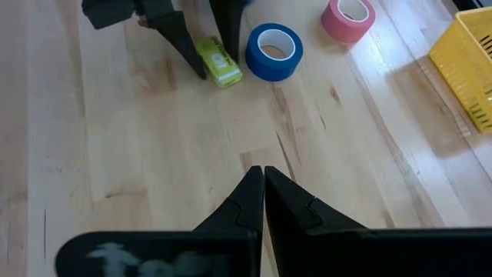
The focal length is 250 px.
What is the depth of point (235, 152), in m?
0.242
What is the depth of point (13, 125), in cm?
21.6
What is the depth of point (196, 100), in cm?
25.5
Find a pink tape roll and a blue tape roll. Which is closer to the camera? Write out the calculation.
Pink tape roll: at (349, 15), depth ≈ 32.3 cm
Blue tape roll: at (274, 69), depth ≈ 26.3 cm
Compare the depths: 26.3 < 32.3
Closer: blue tape roll
